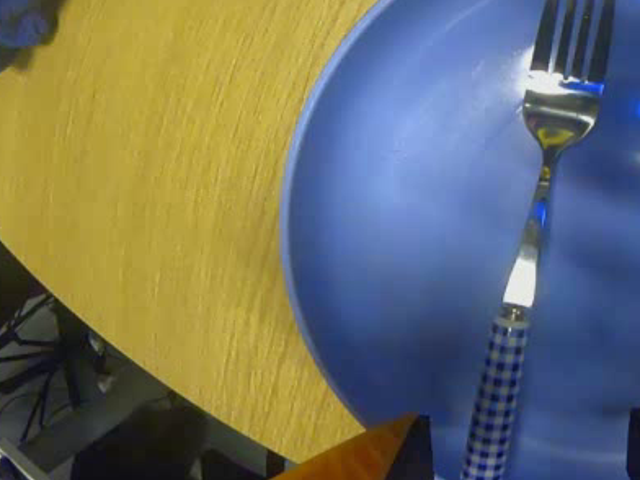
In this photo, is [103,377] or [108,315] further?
[103,377]

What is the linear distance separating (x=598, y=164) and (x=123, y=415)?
113.8cm

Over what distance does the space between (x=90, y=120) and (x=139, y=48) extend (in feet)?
0.161

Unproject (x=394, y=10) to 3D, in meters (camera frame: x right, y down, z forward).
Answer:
(0.015, -0.066, 0.124)

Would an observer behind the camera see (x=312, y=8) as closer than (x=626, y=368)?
No

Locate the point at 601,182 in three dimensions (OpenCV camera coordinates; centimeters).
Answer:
(7.6, -1.8, 13.0)

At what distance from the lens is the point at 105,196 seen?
0.242 m

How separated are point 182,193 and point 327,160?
0.291 ft

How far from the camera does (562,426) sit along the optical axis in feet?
0.500

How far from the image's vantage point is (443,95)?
0.142 m

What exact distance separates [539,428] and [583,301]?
0.178 ft

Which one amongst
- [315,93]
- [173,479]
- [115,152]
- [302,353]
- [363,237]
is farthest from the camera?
[173,479]

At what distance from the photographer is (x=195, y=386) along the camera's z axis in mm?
245

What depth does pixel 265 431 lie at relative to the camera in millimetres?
232

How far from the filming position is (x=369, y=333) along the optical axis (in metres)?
0.166

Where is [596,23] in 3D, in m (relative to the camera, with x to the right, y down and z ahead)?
(0.067, -0.065, 0.114)

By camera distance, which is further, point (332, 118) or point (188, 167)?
point (188, 167)

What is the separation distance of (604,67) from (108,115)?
20.8 centimetres

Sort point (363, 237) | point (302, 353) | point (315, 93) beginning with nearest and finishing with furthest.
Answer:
point (315, 93) → point (363, 237) → point (302, 353)

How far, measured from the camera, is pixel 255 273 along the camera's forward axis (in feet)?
0.672

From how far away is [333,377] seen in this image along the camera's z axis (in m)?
0.155

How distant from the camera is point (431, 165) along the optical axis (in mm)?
151

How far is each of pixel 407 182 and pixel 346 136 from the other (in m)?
0.024
